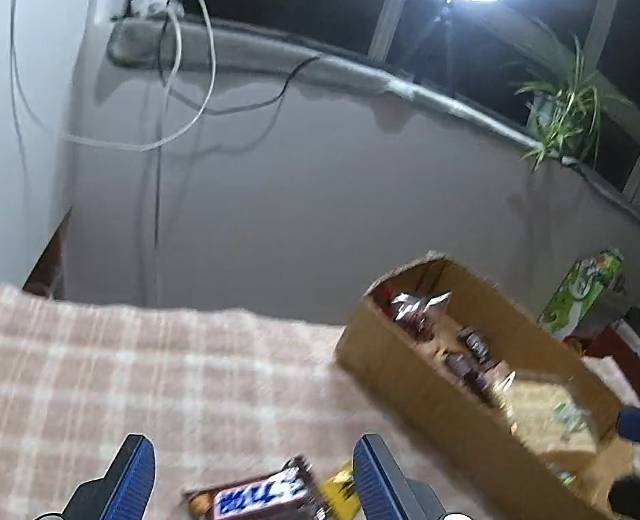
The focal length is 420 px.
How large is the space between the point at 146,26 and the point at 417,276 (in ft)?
1.656

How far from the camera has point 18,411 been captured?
0.187 m

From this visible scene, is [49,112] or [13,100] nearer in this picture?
[13,100]

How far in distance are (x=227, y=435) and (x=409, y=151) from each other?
0.601 meters

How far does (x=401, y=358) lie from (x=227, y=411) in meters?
0.120

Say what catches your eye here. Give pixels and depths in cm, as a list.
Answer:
- yellow packet [341, 493]: 21.5 cm
- cardboard box [439, 406]: 26.3 cm
- checked tablecloth [44, 413]: 19.4 cm
- green bag [583, 289]: 89.9 cm
- potted plant [568, 106]: 68.6 cm

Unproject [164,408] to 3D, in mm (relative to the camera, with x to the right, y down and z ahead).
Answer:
(-94, 90, 232)

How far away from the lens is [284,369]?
0.968 ft

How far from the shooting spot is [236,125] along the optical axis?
63.1cm

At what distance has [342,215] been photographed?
2.462ft

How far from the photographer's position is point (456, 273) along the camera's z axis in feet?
1.358

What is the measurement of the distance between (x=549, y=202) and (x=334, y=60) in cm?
54.8

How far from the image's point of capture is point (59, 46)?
40.6cm

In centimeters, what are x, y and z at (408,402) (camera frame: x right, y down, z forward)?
(6.5, 9.9, 28.3)

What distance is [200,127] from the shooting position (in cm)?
62.0

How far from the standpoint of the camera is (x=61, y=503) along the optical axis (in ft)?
0.510

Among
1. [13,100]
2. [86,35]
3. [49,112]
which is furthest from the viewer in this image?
[86,35]
